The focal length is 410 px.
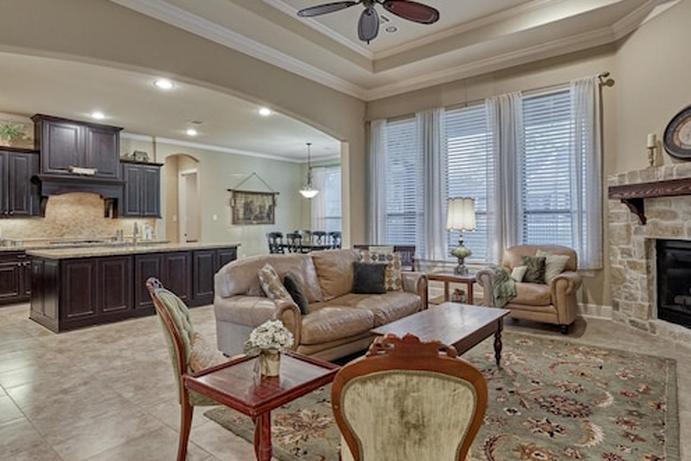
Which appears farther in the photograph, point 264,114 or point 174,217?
point 174,217

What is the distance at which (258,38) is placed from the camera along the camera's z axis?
460 centimetres

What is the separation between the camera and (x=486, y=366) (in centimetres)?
341

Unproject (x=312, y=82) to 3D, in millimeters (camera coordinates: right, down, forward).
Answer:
(-439, -2059, 5653)

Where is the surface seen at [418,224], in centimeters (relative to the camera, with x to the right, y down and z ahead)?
(111, -9, 605)

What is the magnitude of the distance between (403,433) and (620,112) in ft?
15.7

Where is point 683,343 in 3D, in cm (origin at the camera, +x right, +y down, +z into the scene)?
(326, 108, 377)

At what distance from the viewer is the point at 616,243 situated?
14.7ft

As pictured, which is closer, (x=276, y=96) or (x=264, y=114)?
(x=276, y=96)

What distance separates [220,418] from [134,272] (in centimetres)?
365

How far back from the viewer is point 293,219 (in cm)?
1204

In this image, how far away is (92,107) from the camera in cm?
681

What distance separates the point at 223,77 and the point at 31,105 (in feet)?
13.9

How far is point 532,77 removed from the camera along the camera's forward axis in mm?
5032

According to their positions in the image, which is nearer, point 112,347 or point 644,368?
point 644,368

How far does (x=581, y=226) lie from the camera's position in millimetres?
4712

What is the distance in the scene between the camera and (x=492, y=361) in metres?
3.51

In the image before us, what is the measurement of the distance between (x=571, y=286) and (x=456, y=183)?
2.16m

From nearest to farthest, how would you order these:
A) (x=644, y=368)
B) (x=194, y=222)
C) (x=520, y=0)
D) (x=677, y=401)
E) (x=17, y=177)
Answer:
1. (x=677, y=401)
2. (x=644, y=368)
3. (x=520, y=0)
4. (x=17, y=177)
5. (x=194, y=222)

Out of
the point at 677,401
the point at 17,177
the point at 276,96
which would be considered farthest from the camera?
the point at 17,177

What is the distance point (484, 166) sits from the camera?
17.9 ft

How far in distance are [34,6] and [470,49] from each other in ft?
14.1

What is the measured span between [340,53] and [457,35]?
1.48 meters
